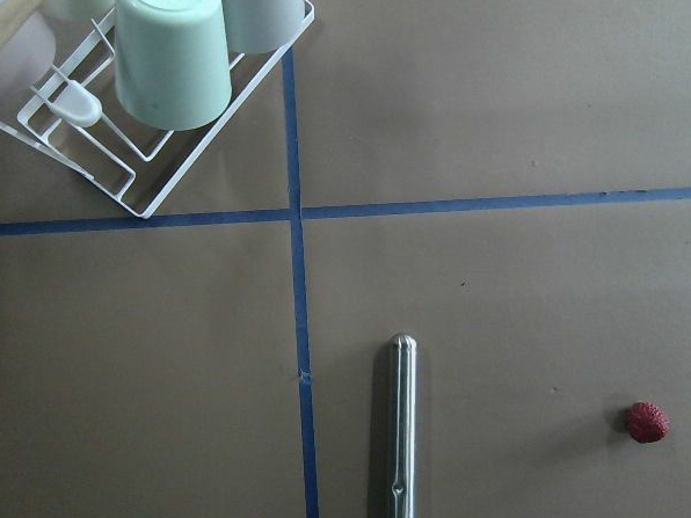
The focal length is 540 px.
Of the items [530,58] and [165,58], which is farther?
[530,58]

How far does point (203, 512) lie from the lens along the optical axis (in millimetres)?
423

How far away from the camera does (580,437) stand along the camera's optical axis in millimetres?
444

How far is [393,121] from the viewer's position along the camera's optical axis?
1.498 feet

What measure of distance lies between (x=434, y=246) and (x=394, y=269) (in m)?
0.038

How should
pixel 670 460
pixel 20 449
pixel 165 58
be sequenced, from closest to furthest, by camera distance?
pixel 165 58 → pixel 20 449 → pixel 670 460

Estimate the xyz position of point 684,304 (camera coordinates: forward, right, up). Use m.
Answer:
(0.457, 0.287, -0.038)

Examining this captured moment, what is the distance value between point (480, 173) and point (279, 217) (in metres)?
0.173

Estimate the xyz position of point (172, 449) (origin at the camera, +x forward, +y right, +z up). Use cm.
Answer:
(42.6, -13.7, -15.1)

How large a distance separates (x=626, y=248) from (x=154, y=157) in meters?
0.402

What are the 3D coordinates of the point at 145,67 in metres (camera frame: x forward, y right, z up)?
(0.316, -0.118, 0.113)

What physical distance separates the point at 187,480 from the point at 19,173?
28.3cm

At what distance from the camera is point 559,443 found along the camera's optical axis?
0.443 m

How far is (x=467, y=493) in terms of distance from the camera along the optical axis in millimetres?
436

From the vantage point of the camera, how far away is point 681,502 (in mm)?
444

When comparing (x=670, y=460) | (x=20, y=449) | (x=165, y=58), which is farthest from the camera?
(x=670, y=460)

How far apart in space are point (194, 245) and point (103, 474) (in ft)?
0.635

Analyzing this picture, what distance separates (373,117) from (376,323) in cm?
17.3

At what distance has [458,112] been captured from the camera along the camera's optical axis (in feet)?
1.510

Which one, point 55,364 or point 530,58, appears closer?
point 55,364

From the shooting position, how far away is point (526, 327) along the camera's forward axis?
0.449 m

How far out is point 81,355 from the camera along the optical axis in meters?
0.427
